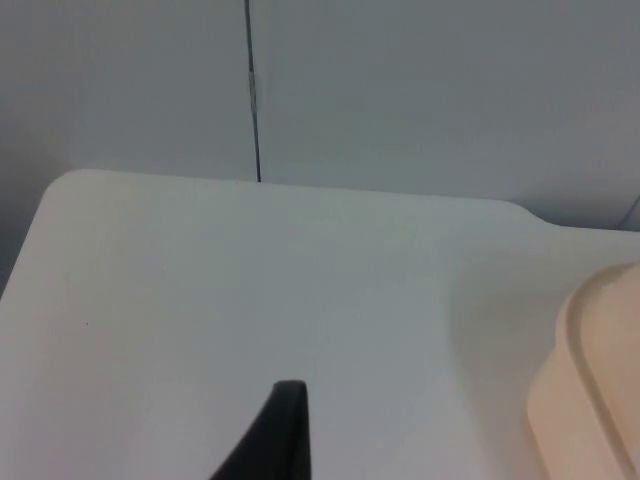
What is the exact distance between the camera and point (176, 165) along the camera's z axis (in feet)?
2.086

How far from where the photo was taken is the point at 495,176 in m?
0.627

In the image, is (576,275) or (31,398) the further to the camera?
(576,275)

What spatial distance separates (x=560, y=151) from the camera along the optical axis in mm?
595

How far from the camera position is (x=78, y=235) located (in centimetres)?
59.5

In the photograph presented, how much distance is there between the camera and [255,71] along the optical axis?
20.86 inches

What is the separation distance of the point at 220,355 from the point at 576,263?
358 millimetres

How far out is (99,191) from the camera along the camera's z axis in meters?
0.629

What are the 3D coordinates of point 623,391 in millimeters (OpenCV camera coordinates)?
(182, 85, 376)

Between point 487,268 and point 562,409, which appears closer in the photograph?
point 562,409

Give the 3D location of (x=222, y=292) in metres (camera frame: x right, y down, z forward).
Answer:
(-0.094, 0.038, 0.566)

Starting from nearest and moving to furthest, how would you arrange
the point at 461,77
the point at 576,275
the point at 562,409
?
the point at 562,409 → the point at 461,77 → the point at 576,275

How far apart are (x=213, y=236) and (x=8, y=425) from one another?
0.237 meters

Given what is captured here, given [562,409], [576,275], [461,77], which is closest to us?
[562,409]

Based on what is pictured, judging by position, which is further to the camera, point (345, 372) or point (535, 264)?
point (535, 264)

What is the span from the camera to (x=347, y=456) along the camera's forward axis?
48.4 cm

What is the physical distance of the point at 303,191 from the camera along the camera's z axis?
0.647 meters

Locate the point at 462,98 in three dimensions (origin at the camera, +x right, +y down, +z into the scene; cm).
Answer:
(12.3, -13.5, 54.5)

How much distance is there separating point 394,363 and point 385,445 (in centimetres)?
7.3

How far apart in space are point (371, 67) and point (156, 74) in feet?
0.613

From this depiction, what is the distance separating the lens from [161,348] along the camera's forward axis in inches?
20.84

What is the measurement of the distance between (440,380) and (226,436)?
0.185m

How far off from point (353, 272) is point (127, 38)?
284 millimetres
